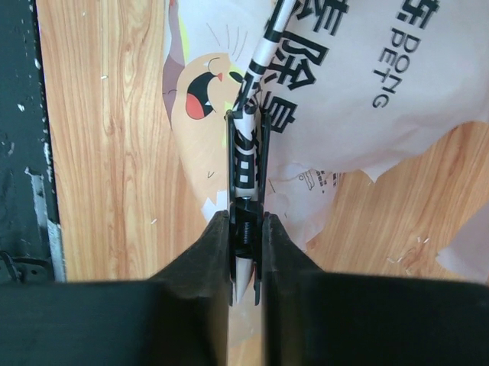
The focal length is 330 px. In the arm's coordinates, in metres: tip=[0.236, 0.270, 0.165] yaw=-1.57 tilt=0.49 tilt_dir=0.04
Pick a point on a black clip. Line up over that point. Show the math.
Black clip: pixel (244, 209)
Where the gripper would land: (243, 137)
Offset right in the picture ≈ 0.006 m
Offset up in the picture ≈ 0.010 m (measured parallel to the ground, though from here the point appears below the landing spot)
Picture right, in the arm's axes = (cos(yaw), sin(yaw)) = (cos(-1.57), sin(-1.57)) = (0.001, -1.000)
Picture up, in the arm's axes = (-sin(yaw), cos(yaw)) = (1.000, 0.001)
Move = offset right * picture right + offset up * picture up = 0.006 * (0.001, -1.000) + 0.010 * (1.000, 0.001) = (0.010, -0.006) m
New position = tip + move = (0.236, 0.270) + (0.010, -0.006) = (0.246, 0.264) m
Length of the move = sqrt(0.010^2 + (-0.006)^2) = 0.012 m
Already lined up (within 0.02 m)? 0.012 < 0.02, so yes
